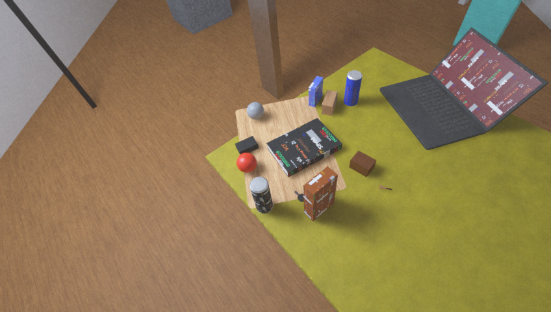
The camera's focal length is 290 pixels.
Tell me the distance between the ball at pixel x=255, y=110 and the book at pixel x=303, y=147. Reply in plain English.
As the crow flies, the ball at pixel x=255, y=110 to the book at pixel x=303, y=147 is 23.7 centimetres.
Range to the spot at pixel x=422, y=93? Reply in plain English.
The scene depth at the spot at pixel x=422, y=93 is 110.6 centimetres.
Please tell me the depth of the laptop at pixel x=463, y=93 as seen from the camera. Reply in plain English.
The camera is separated from the laptop at pixel x=463, y=93 by 104.4 centimetres.
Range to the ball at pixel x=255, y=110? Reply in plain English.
The estimated depth of the ball at pixel x=255, y=110 from the camera is 107.1 centimetres.
